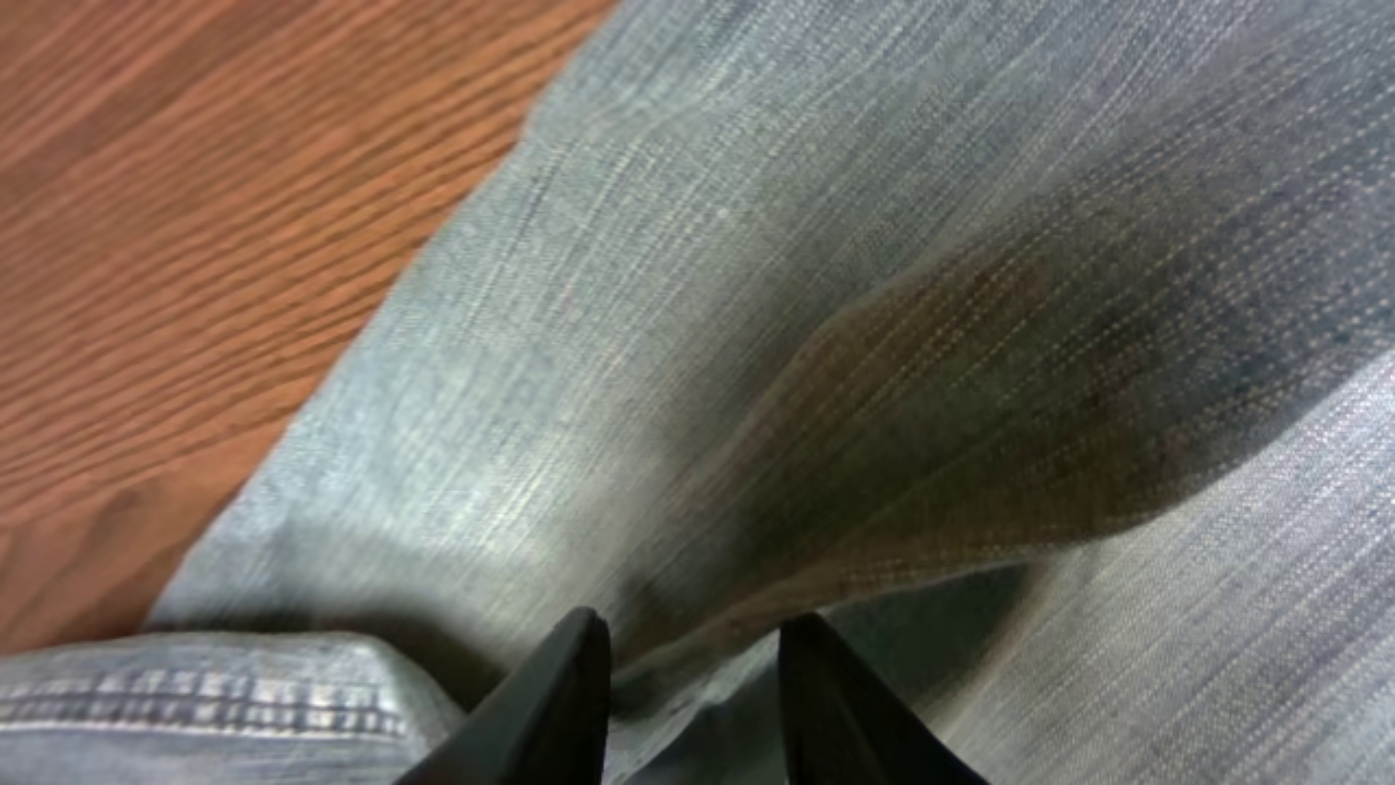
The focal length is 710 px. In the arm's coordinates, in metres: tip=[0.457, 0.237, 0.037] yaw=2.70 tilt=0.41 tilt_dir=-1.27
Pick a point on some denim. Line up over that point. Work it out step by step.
Denim: at (872, 284)
Spot straight below the gripper: (752, 545)
Gap right in the image ≈ 0.021 m
Gap up in the image ≈ 0.050 m
Image right, in the arm's axes = (cos(yaw), sin(yaw)) = (cos(2.70), sin(2.70)) = (-0.904, 0.427)
Image up, in the arm's axes = (-sin(yaw), cos(yaw)) = (-0.427, -0.904)
Move = gap right * image right + gap up * image up = 0.021 * (-0.904, 0.427) + 0.050 * (-0.427, -0.904) = (-0.040, -0.036) m
New position = tip + move = (0.457, 0.237) + (-0.040, -0.036) = (0.417, 0.201) m
Length of the move = sqrt((-0.040)^2 + (-0.036)^2) = 0.054 m
Lined up already (within 0.02 m)? 0.054 >= 0.02, so no
